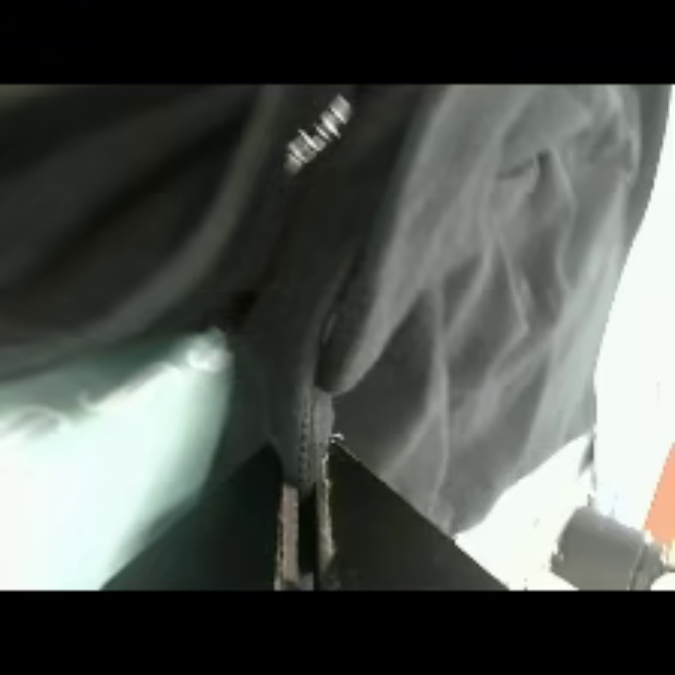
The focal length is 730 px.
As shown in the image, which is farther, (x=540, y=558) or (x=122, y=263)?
(x=540, y=558)

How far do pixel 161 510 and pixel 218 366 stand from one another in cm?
4.3

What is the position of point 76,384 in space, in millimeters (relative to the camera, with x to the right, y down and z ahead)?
(-54, 8, 164)

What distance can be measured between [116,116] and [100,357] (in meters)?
0.054

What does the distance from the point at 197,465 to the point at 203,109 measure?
0.098m

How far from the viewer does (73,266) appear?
15.4 cm

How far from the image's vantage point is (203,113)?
0.170 m

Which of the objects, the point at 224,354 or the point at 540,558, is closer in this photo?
the point at 224,354

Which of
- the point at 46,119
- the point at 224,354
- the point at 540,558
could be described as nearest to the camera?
the point at 46,119

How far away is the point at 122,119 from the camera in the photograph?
15.5 centimetres

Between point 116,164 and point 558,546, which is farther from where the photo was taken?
point 558,546

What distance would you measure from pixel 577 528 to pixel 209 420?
0.644 meters

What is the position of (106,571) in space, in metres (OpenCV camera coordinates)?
(-0.054, 0.058, 0.188)

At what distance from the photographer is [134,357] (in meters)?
0.177

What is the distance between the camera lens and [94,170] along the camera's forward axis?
0.502 feet

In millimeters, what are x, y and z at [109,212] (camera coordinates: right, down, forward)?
(-45, -30, 160)

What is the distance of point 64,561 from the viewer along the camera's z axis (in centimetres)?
17.5

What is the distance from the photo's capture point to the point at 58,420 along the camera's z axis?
16.3 cm

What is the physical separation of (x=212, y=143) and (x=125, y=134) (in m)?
0.024

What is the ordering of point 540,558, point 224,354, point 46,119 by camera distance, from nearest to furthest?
point 46,119 < point 224,354 < point 540,558

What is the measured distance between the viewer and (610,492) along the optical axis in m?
0.846

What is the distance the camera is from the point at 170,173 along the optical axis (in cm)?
16.9
